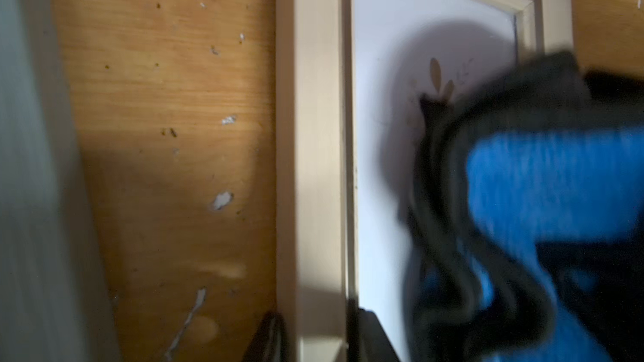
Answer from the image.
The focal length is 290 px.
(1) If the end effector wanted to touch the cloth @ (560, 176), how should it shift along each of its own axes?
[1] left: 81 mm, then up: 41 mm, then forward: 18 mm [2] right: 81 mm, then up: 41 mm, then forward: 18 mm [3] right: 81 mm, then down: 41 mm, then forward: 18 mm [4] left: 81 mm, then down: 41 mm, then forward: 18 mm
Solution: [2]
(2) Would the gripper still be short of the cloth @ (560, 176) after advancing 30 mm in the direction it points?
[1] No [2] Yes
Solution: [1]
